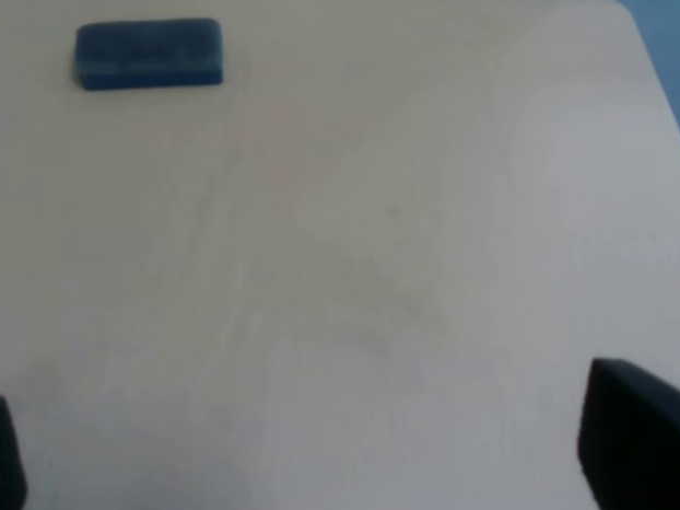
<question>The surface at (100, 38) is how far from the block seen at (151, 53) in cm?</question>
<answer>~4.1 centimeters.</answer>
<question>which is deeper the surface at (508, 12) or the surface at (420, 142)</question>
<answer>The surface at (508, 12).</answer>
<question>Need depth of the block seen at (151, 53) from the camera. Answer in cm.</question>
<answer>~51.7 centimeters.</answer>
<question>Of the surface at (440, 500) and the surface at (276, 274), which is a longer way from the camera?</question>
<answer>The surface at (276, 274).</answer>
<question>Give me the range from the camera to the surface at (518, 385). Answer in cm.</question>
<answer>~39.6 centimeters.</answer>
<question>is the surface at (100, 38) closer than 30 centimeters to the camera
Reply YES or NO.</question>
<answer>NO.</answer>
